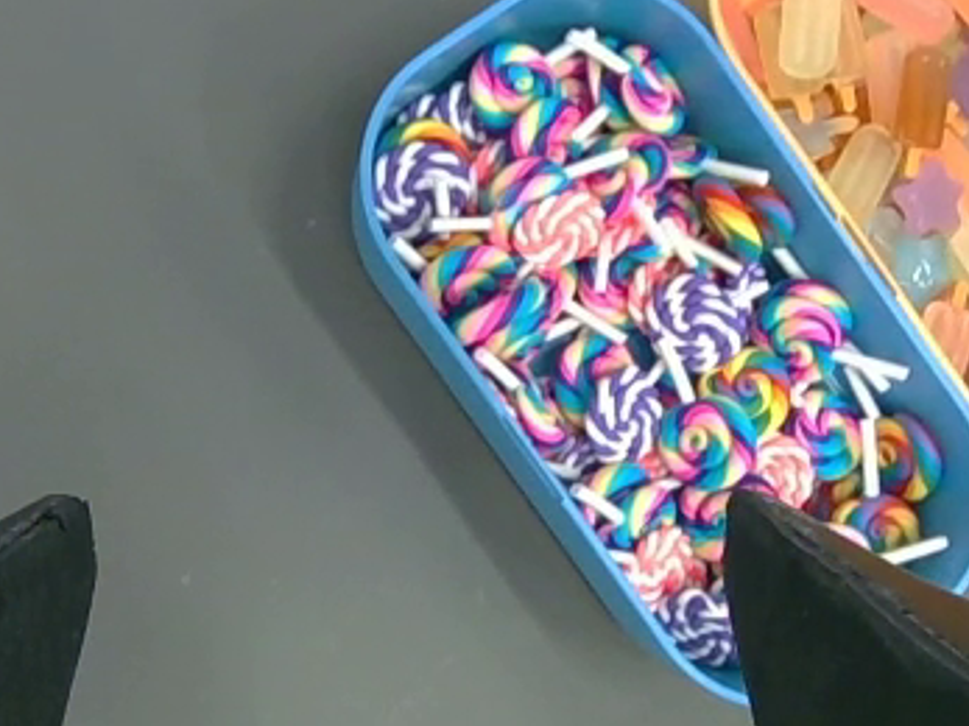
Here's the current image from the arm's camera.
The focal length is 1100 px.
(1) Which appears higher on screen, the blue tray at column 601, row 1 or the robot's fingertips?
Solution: the blue tray at column 601, row 1
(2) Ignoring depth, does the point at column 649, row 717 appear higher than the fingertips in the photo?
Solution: no
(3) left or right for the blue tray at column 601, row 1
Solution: right
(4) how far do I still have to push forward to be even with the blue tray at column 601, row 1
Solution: approximately 17.4 cm
